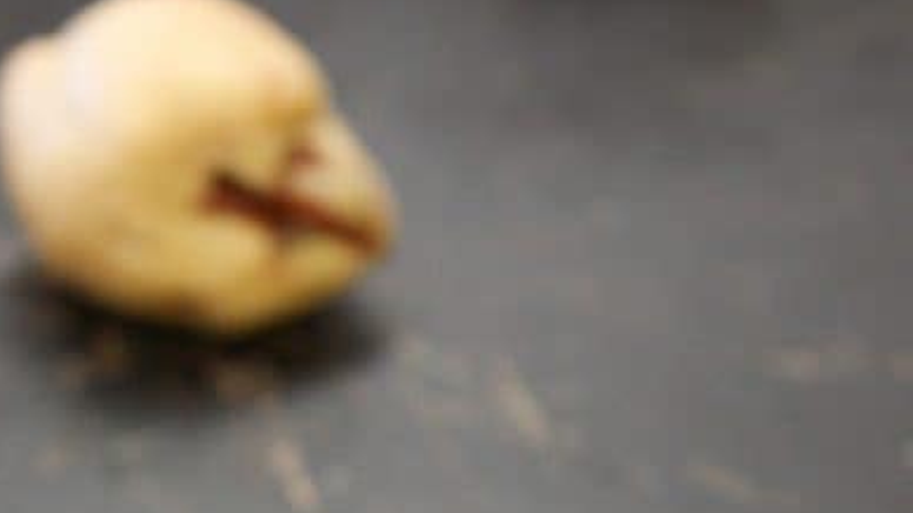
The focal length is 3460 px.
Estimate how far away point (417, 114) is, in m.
0.355
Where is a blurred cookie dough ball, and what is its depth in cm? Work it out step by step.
Pixel: (187, 163)
Edges: (8, 60), (370, 262)
Size in the image = √((370 − 8)² + (262 − 60)²) = 415 px
Actual size ≈ 3.8 cm
Depth = focal length × actual size ÷ size in the image = 3460 × 3.8 ÷ 415 = 31.7 cm
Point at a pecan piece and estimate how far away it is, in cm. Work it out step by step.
Pixel: (285, 212)
Edges: (208, 189), (377, 241)
Size in the image = √((377 − 208)² + (241 − 189)²) = 177 px
Actual size ≈ 1.6 cm
Depth = focal length × actual size ÷ size in the image = 3460 × 1.6 ÷ 177 = 31.3 cm
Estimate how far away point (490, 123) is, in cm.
35.3
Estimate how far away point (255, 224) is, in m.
0.315
